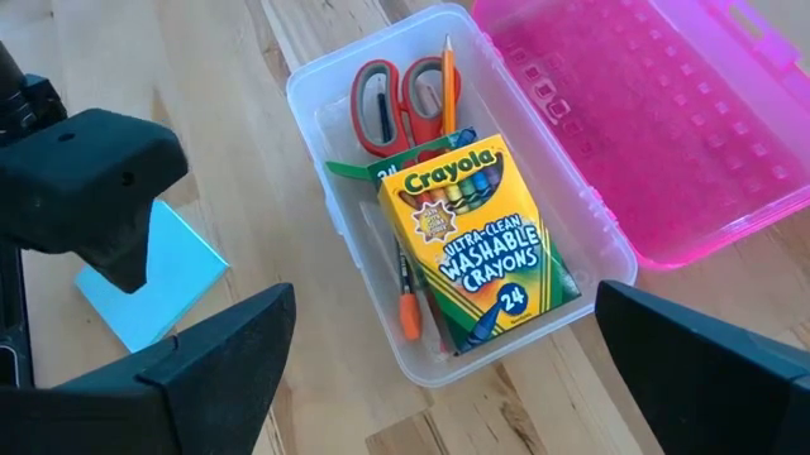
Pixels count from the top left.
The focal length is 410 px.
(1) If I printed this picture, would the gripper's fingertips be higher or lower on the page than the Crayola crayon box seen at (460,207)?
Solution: lower
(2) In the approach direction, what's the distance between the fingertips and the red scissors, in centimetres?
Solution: 17
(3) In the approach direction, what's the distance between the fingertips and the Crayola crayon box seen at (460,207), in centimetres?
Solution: 10
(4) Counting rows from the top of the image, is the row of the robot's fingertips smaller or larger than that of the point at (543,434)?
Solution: smaller
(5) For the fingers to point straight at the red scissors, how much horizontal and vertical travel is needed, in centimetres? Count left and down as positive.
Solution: (0, -3)
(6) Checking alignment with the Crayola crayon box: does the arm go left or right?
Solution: right
